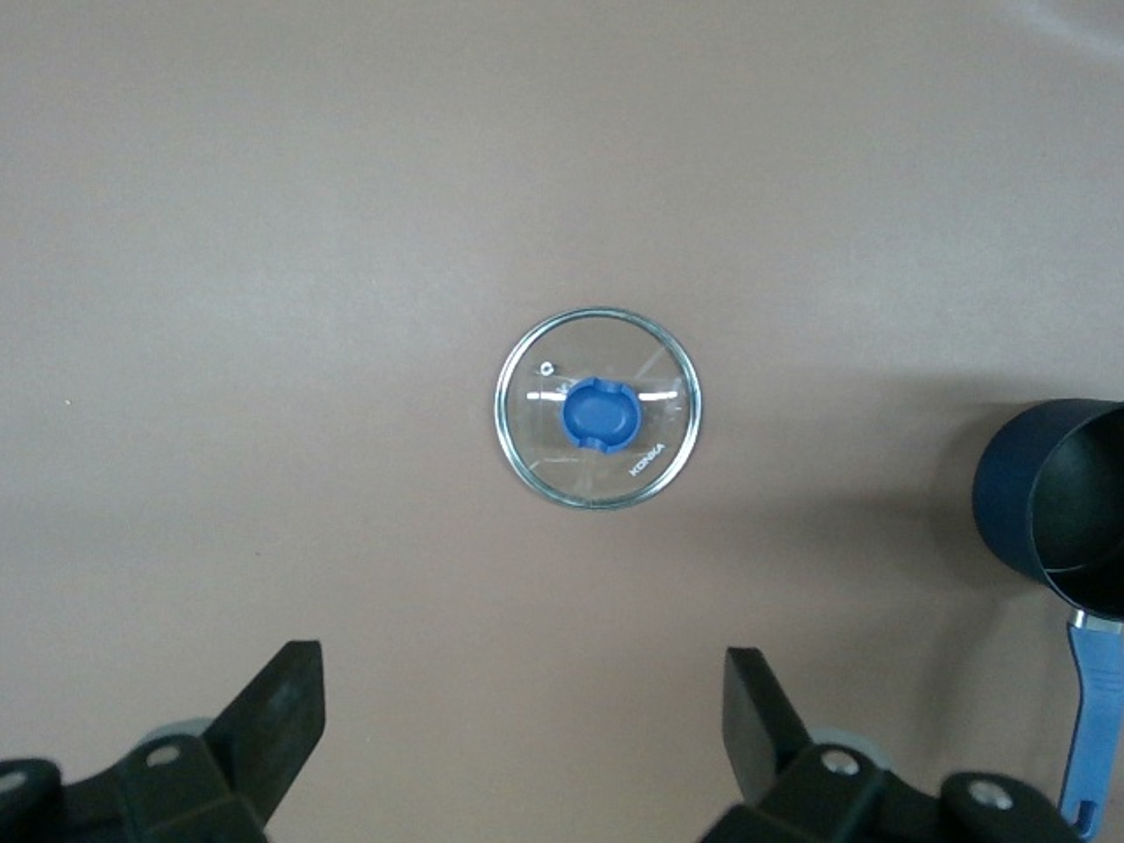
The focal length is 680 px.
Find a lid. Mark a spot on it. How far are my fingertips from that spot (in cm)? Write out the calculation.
Where the fingertips would meet: pixel (524, 686), depth ≈ 16.4 cm
Lid: pixel (598, 408), depth ≈ 52.2 cm
Forward = object depth − fingertip depth = 52.2 − 16.4 = 35.8 cm
Right of the fingertips ≈ 3.4 cm
Down from the fingertips ≈ -7.8 cm
Straight-line distance = √(forward² + right² + down²) = √(35.8² + 3.4² + (-7.8)²) = 36.8 cm
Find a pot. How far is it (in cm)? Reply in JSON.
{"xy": [1061, 511], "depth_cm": 57.6}
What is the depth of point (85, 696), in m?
0.61
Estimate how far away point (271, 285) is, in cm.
57.1
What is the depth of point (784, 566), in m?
0.59
